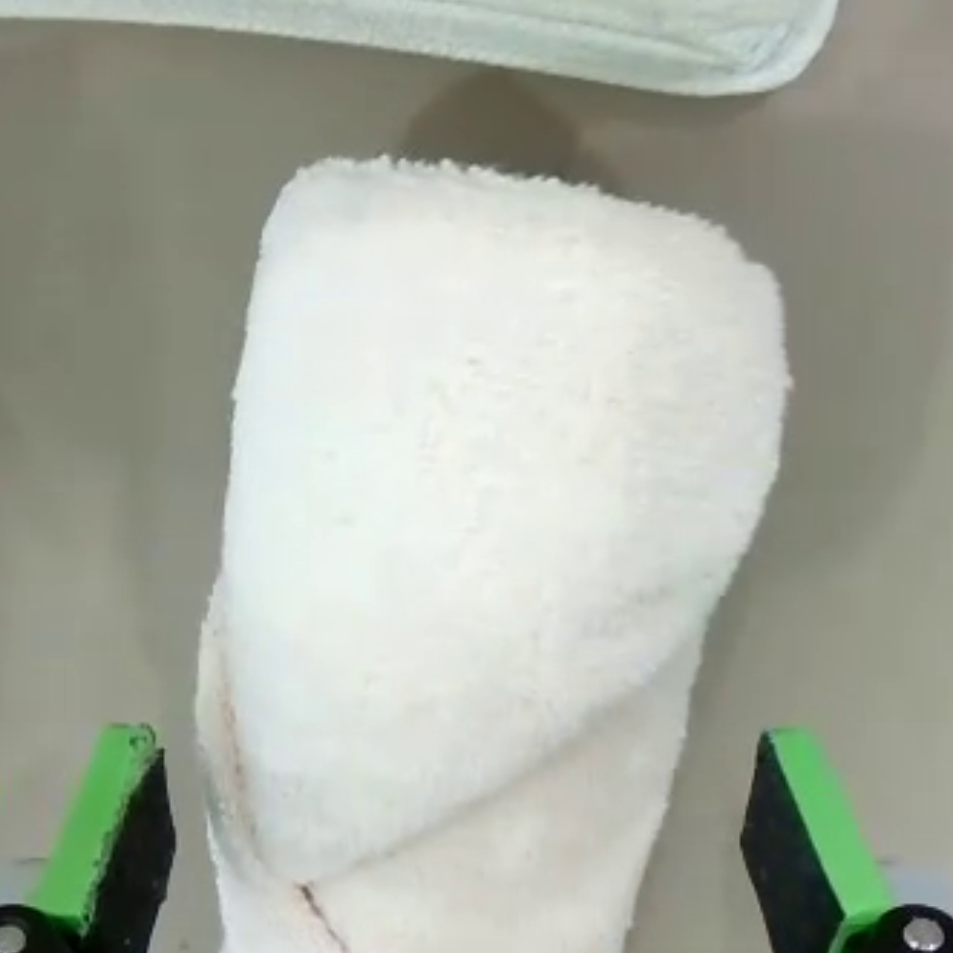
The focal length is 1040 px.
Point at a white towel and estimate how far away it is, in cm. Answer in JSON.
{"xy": [511, 387], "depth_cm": 11.3}
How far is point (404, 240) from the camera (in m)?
0.112
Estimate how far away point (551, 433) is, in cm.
11.4
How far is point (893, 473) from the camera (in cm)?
18.2
